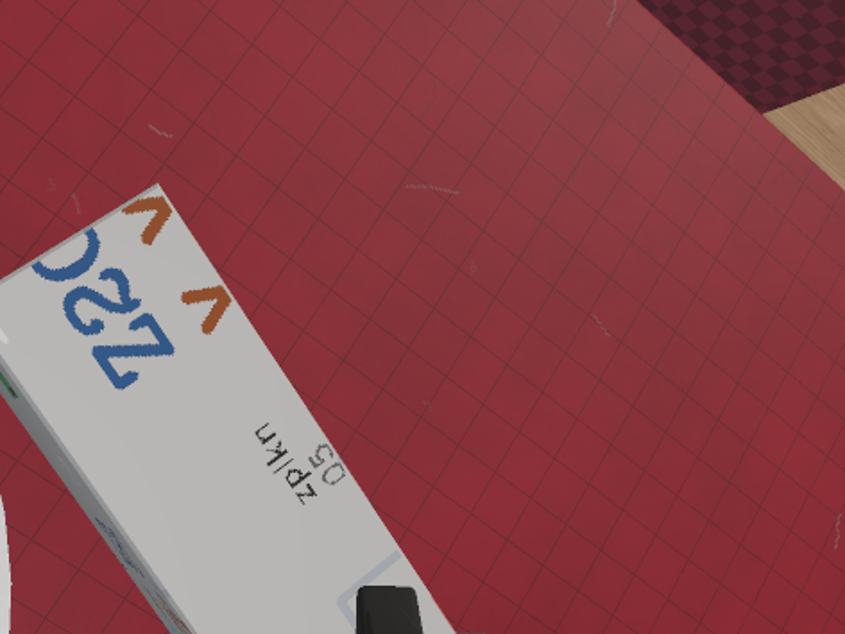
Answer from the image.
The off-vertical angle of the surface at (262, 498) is 90 deg.
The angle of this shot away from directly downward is 24 deg.
